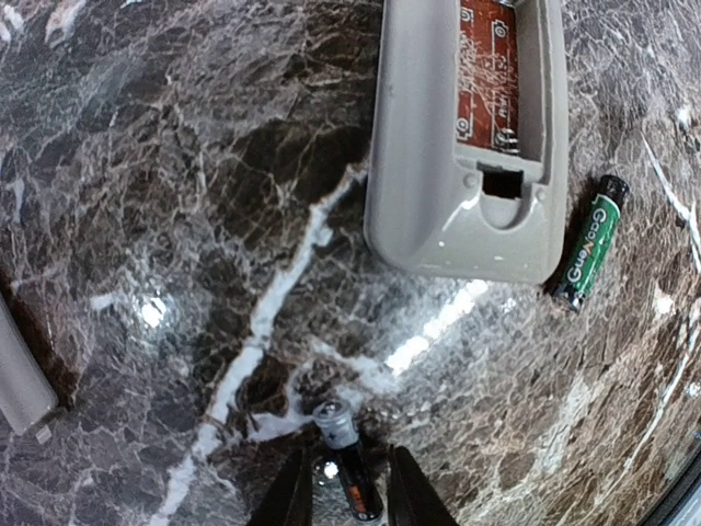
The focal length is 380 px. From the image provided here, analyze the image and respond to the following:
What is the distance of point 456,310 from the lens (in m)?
0.096

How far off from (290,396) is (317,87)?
77 millimetres

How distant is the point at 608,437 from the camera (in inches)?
4.45

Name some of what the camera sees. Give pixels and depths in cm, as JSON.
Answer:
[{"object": "remote control", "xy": [438, 208], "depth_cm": 6.9}, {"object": "tabletop", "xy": [164, 219], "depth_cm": 8.3}, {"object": "reddish circuit board", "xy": [487, 77], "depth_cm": 7.9}, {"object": "green-labelled battery", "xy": [588, 244], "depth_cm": 9.1}]

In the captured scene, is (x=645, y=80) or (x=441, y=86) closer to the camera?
(x=441, y=86)

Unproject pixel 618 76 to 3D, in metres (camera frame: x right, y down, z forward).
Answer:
(0.098, -0.066, 0.096)

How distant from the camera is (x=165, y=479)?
90 mm

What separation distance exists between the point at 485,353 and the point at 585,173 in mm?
64

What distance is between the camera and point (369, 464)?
3.86 inches

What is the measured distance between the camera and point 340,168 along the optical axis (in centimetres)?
8.7

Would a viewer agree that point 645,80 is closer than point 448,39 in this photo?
No

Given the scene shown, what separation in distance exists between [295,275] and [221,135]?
38 millimetres

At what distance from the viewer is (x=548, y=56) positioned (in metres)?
0.069

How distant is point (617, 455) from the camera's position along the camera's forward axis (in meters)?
0.116

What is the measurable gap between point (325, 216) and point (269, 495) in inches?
2.53

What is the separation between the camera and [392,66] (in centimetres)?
6.9

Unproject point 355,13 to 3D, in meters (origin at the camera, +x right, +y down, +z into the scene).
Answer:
(0.004, -0.065, 0.083)
